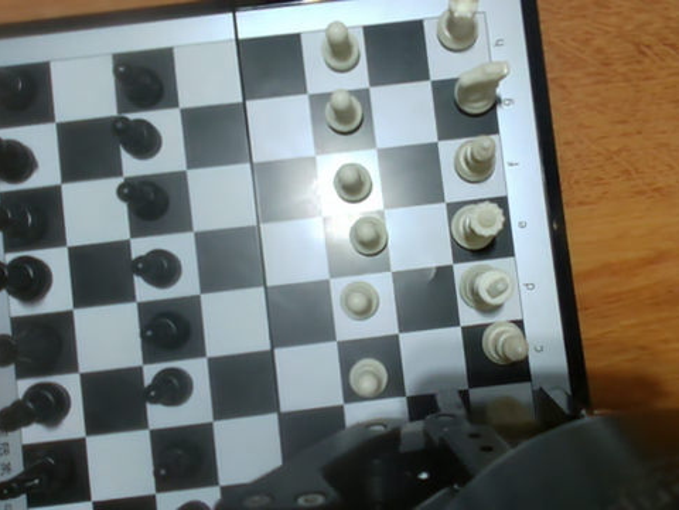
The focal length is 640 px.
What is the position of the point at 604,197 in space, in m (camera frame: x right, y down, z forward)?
(0.102, -0.022, 0.241)

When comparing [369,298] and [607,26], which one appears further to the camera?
[607,26]

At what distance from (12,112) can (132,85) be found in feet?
0.156

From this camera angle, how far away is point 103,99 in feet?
0.788

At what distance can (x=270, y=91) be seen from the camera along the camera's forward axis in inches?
9.30

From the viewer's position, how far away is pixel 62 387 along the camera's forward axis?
23.5 centimetres

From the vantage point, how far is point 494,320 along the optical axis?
8.91 inches

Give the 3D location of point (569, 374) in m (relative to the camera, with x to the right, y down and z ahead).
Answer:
(0.082, 0.043, 0.224)

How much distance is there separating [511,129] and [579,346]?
8.2cm

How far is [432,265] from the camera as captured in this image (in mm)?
229

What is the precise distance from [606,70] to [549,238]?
74 mm

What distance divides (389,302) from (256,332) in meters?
0.049

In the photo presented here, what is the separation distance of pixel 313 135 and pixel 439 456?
13.9 centimetres

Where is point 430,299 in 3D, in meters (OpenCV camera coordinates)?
(0.033, 0.016, 0.228)

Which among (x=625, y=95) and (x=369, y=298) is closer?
(x=369, y=298)

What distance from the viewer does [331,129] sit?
0.234m

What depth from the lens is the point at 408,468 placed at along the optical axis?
0.127 metres

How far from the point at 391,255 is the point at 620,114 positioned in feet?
0.350

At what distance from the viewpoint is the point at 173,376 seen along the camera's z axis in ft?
0.751

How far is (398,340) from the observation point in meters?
0.228
